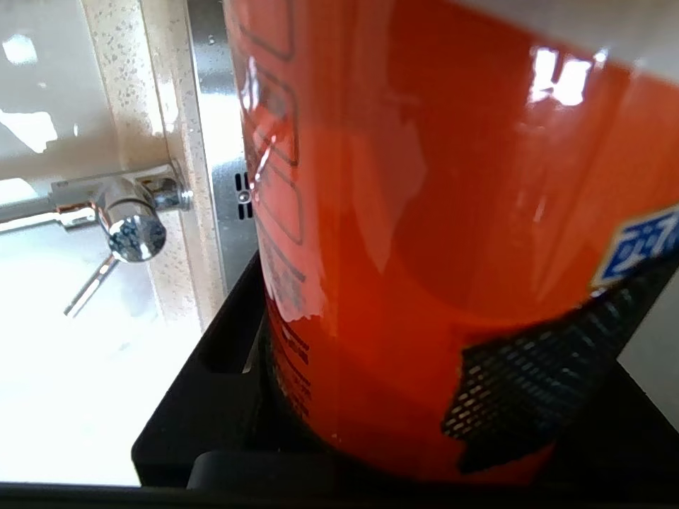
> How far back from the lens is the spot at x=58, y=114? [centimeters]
about 40.8 centimeters
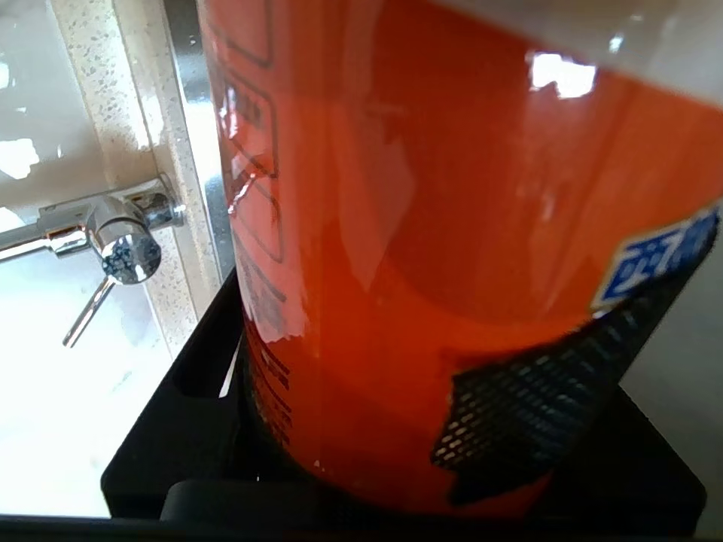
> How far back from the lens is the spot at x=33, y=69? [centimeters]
about 36.8 centimeters
